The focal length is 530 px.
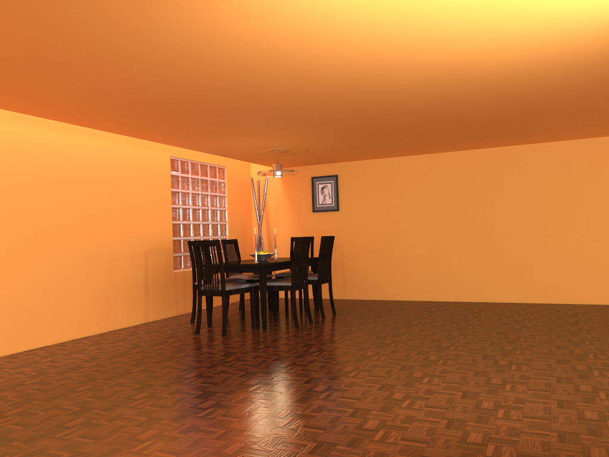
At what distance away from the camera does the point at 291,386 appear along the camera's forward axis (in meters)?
2.84

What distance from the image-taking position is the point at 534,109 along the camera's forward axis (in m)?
4.05

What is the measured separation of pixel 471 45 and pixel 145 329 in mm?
3667

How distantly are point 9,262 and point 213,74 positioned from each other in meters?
2.29

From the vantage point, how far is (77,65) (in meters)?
2.69

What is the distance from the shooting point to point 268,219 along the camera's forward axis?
707 centimetres

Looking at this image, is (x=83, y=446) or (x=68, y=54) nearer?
(x=83, y=446)

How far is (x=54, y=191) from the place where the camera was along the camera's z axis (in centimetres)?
434

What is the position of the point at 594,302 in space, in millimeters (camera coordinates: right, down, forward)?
(2986, 763, 5433)

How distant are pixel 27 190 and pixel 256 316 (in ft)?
7.05

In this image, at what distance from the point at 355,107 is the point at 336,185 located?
2863mm

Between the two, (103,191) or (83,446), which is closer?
(83,446)

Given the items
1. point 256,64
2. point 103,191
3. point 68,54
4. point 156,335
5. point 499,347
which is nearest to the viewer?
point 68,54

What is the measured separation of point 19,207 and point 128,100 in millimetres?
1415

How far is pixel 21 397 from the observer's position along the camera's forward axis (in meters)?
2.80

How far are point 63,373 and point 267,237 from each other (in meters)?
3.99

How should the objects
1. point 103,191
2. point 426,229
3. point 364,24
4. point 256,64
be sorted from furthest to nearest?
point 426,229
point 103,191
point 256,64
point 364,24

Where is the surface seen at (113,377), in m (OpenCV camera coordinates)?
(-1.14, 0.89, 3.15)

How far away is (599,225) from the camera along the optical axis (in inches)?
213

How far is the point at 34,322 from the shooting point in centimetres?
413

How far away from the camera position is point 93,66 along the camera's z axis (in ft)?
8.89

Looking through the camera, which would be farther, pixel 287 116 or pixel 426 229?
pixel 426 229

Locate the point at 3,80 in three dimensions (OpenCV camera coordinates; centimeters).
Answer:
(-165, -81, 288)
